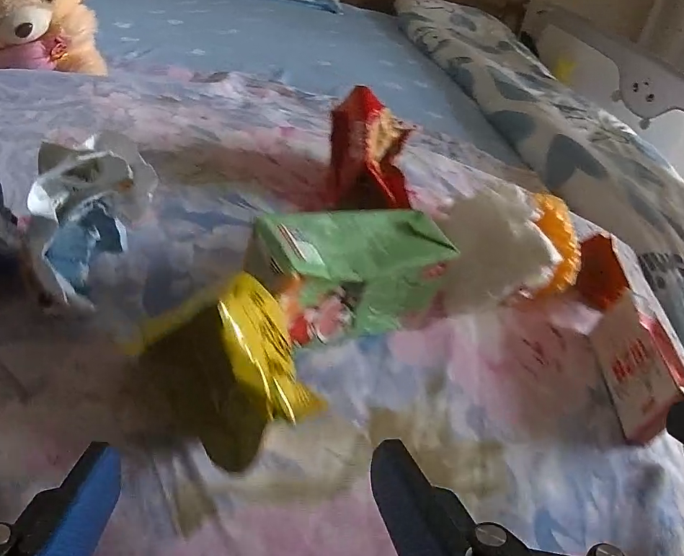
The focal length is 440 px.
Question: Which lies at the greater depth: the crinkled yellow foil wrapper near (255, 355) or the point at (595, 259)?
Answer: It's the point at (595, 259).

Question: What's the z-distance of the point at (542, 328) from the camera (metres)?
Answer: Somewhere near 0.260 metres.

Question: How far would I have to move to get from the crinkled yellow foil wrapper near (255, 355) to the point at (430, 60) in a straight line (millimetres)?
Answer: Roughly 1461 millimetres.

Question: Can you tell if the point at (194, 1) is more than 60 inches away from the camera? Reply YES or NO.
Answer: NO

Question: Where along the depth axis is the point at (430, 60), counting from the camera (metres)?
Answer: That's 1.324 metres.

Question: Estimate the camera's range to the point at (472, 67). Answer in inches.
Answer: About 44.4 inches.

